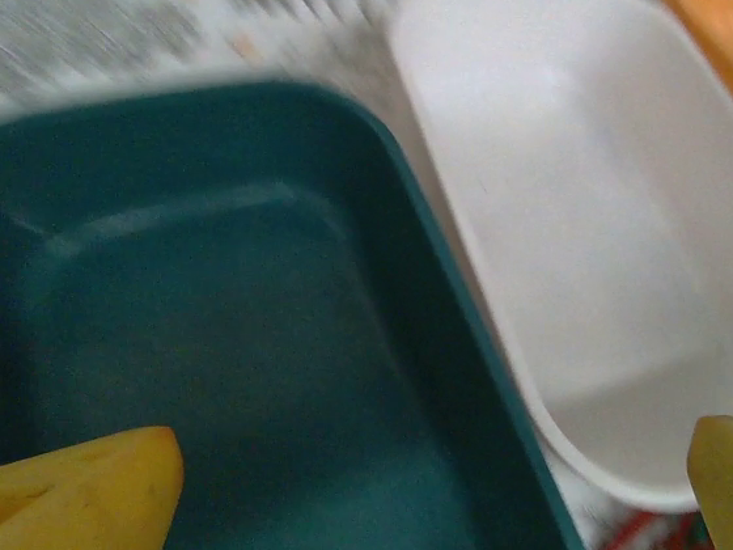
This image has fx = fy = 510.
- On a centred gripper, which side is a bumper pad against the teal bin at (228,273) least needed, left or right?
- right
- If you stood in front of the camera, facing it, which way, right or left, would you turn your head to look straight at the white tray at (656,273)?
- left
